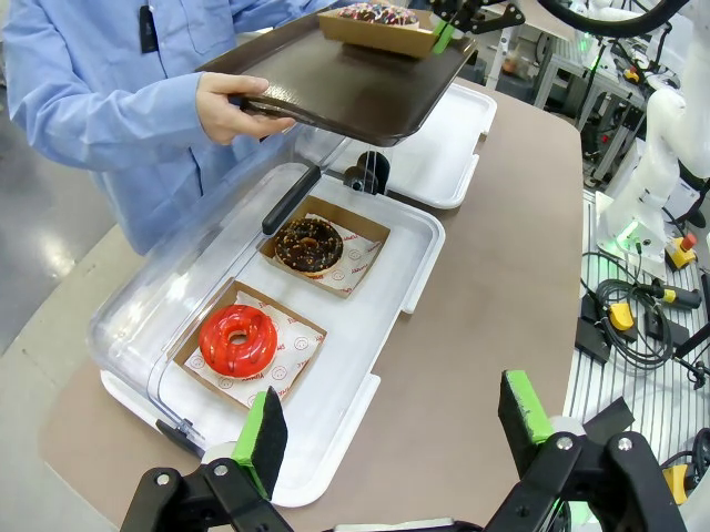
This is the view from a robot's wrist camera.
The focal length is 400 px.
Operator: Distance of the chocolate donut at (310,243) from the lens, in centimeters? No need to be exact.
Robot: 54 cm.
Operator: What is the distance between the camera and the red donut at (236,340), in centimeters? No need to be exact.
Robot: 45 cm.
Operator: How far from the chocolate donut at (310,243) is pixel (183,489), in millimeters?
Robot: 468 mm.
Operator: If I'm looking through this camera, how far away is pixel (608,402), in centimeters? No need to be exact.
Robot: 63 cm.
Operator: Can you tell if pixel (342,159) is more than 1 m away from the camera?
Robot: No.
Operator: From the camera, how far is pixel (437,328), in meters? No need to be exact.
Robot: 0.53 m.
